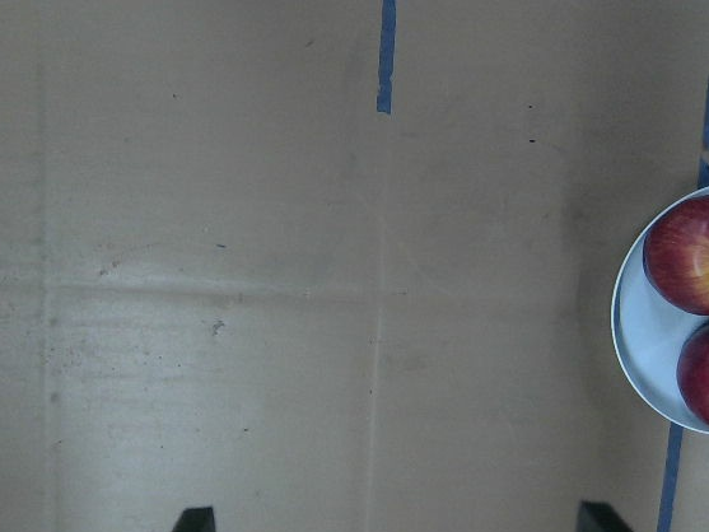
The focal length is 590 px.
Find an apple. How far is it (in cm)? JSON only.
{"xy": [698, 247], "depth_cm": 36.4}
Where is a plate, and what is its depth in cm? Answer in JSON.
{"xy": [653, 330], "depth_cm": 43.1}
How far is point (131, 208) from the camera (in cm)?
43.9
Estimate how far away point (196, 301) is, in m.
0.446
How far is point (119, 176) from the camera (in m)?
0.436
